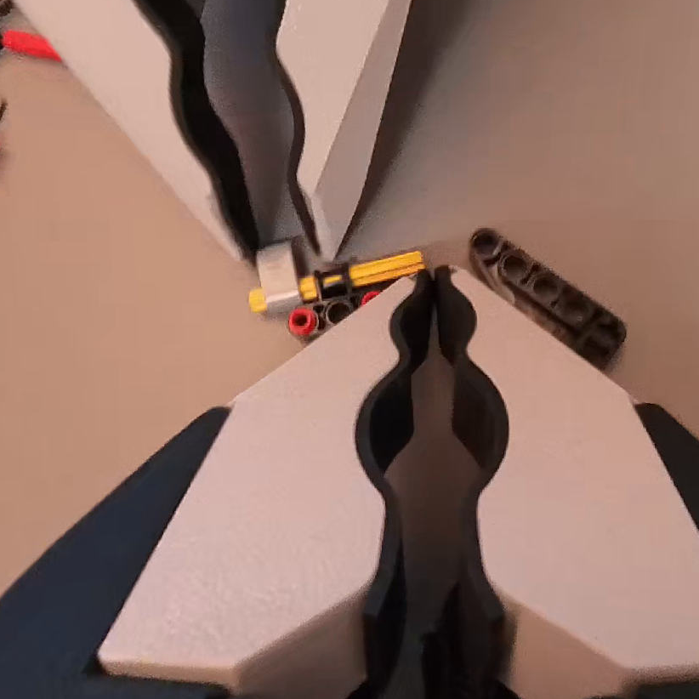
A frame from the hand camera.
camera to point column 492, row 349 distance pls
105 mm

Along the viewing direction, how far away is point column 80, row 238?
172 mm

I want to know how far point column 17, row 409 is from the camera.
167 mm

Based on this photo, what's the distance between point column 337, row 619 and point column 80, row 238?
131 mm

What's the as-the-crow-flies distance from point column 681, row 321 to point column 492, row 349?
63 mm

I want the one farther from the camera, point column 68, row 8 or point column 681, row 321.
point column 681, row 321

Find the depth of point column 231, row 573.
74 mm

